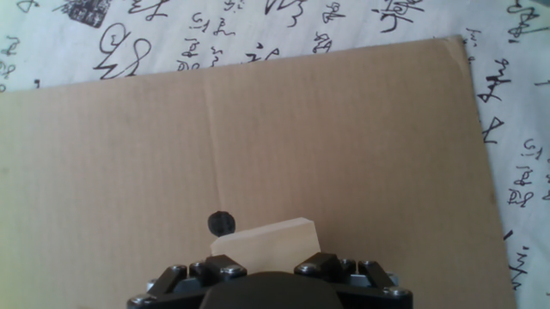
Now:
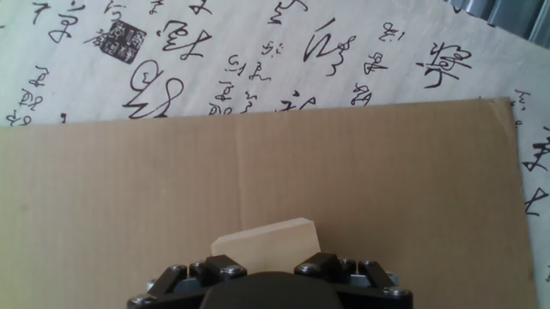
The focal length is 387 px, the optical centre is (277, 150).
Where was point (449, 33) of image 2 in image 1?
out of view
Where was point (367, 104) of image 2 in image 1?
[328, 51]
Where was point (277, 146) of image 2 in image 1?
[245, 95]
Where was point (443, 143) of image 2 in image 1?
[402, 82]
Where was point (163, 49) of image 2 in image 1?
[129, 12]
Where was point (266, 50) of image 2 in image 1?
[228, 6]
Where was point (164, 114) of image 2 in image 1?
[134, 73]
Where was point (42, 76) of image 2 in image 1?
[13, 46]
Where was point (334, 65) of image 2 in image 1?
[294, 16]
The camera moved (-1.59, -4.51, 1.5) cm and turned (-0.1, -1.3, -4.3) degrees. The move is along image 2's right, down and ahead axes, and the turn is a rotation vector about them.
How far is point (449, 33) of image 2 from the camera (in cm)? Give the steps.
In image 1: out of view, so can't triangulate
Estimated depth ≈ 33.2 cm
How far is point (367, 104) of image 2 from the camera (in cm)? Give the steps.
In image 1: (328, 51)
Lens distortion: small
With the camera's turn undone = (328, 51) rotated by (0.1, 1.3, 4.3) degrees = (344, 54)
Shift in y = 54 − 104 = -50 px
Pixels from centre = 54 − 150 = -96 px
Depth = (focal length × move down − pixels from centre × move ahead) ÷ shift = (387 × (-4.51) − (-96) × 1.5) ÷ (-50) = (-1745.37 − (-144)) ÷ (-50) = -1601.37 ÷ (-50) = 32.0 cm
